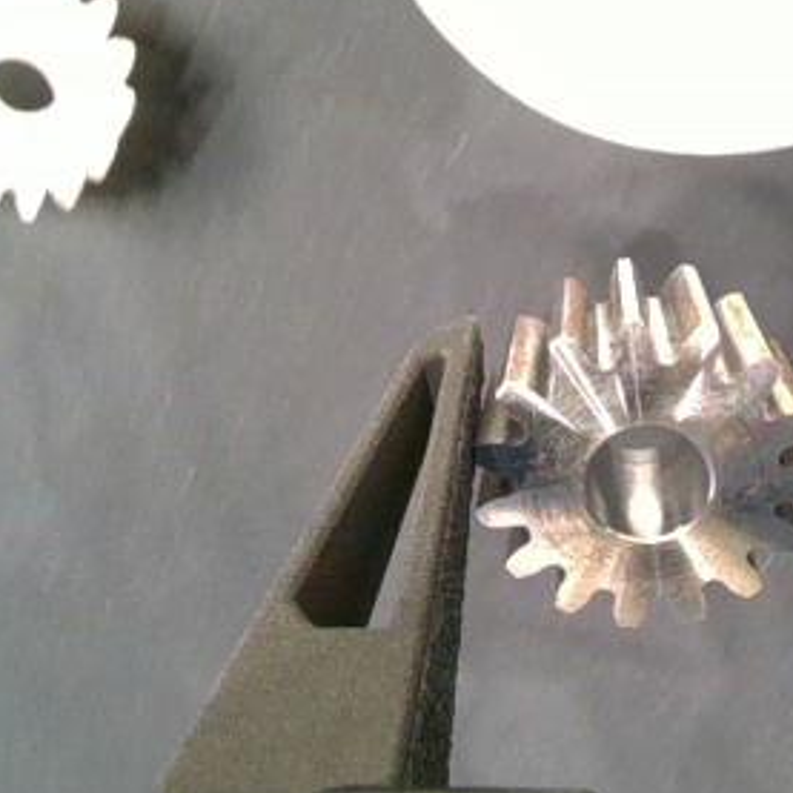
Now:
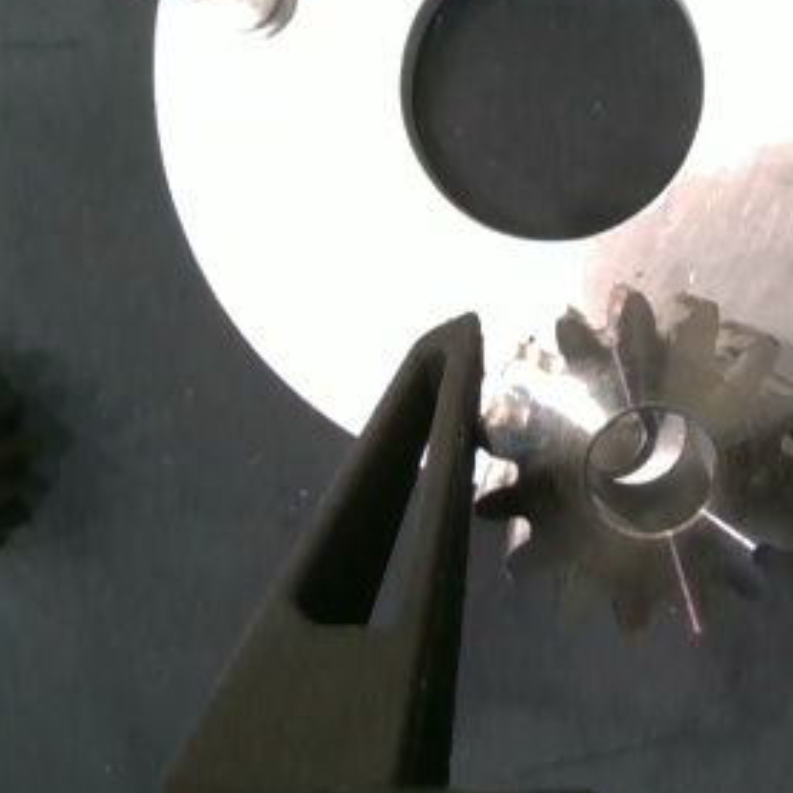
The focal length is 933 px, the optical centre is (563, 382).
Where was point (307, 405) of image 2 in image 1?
[460, 70]
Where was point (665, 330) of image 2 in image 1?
moved
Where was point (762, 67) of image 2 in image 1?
out of view
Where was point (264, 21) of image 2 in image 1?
out of view
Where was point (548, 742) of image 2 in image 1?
hidden
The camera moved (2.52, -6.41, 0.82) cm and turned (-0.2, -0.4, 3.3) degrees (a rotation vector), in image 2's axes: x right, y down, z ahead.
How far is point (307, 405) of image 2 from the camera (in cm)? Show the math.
Same point in image 1: (460, 70)
Lens distortion: small
Corrected for the turn = (460, 70) rotated by (0.2, 0.4, -3.3) degrees = (449, 73)
Shift in y = 73 - 405 = -332 px
Pixels from centre = 73 - 382 = -309 px
Depth = (focal length * move down - pixels from centre * move ahead) / shift = (933 * (-6.41) - (-309) * 0.82) / (-332) = (-5980.53 - (-253.38)) / (-332) = -5727.15 / (-332) = 17.3 cm
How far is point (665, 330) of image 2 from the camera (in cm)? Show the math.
Same point in image 1: it moved, so can't triangulate
Depth by eye ~ 10.9 cm
